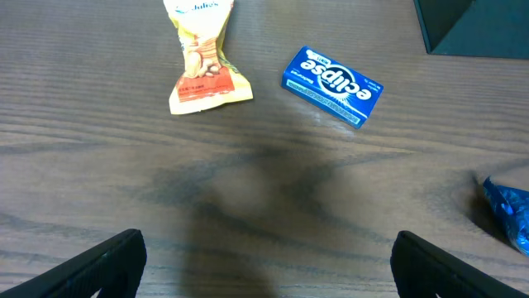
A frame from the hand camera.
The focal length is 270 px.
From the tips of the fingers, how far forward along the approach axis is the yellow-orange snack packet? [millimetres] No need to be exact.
140 mm
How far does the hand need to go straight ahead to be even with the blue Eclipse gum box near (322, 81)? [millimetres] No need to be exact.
147 mm
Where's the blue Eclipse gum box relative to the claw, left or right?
Right
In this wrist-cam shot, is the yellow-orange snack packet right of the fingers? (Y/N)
N
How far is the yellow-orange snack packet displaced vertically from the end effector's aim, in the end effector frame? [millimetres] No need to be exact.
Up by 24 mm
